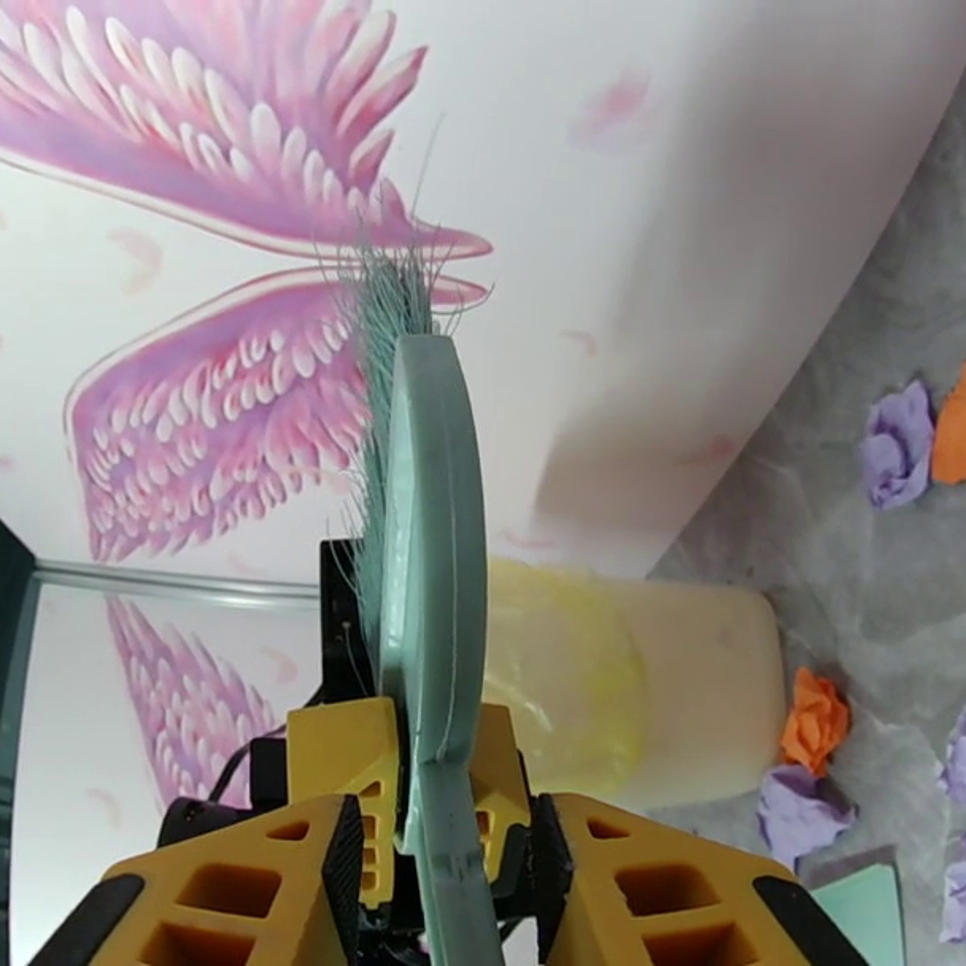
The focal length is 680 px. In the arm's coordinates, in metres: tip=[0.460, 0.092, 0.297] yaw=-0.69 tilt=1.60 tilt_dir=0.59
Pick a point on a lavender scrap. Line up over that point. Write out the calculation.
Lavender scrap: pixel (898, 428)
Where the gripper would land: (457, 818)
Error right in the image ≈ 0.062 m
Error up in the image ≈ 0.258 m
Image right, in the arm's axes = (cos(yaw), sin(yaw)) = (cos(-0.69), sin(-0.69)) = (0.771, -0.637)
Image up, in the arm's axes = (-sin(yaw), cos(yaw)) = (0.637, 0.771)
Move = error right × image right + error up × image up = 0.062 × (0.771, -0.637) + 0.258 × (0.637, 0.771) = (0.212, 0.159) m
Goal = tip + move = (0.460, 0.092) + (0.212, 0.159) = (0.672, 0.251) m
Length of the move = √(0.212² + 0.159²) = 0.265 m
Lined up already (within 0.02 m)? 0.265 ≥ 0.02, so no
